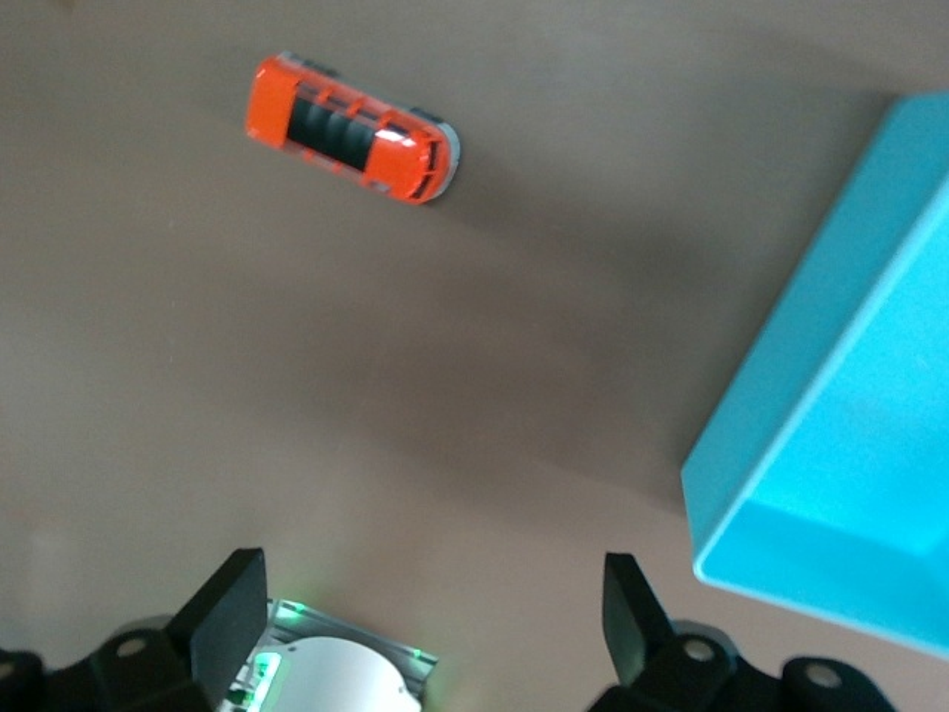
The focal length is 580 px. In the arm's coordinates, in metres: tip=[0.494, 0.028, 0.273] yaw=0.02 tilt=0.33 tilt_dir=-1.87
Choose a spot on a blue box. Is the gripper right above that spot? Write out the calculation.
Blue box: pixel (816, 473)
Spot straight below the gripper: (498, 282)
Error right in the picture ≈ 0.248 m
Error up in the picture ≈ -0.147 m
Picture right, in the arm's axes = (cos(yaw), sin(yaw)) = (cos(0.02), sin(0.02)) = (1.000, 0.020)
Picture up, in the arm's axes = (-sin(yaw), cos(yaw)) = (-0.020, 1.000)
Move = error right * picture right + error up * picture up = 0.248 * (1.000, 0.020) + (-0.147) * (-0.020, 1.000) = (0.251, -0.142) m
New position = tip + move = (0.494, 0.028) + (0.251, -0.142) = (0.745, -0.114) m
Distance to move = sqrt(0.251^2 + (-0.142)^2) = 0.288 m
Lined up (within 0.02 m)? 0.288 >= 0.02, so no
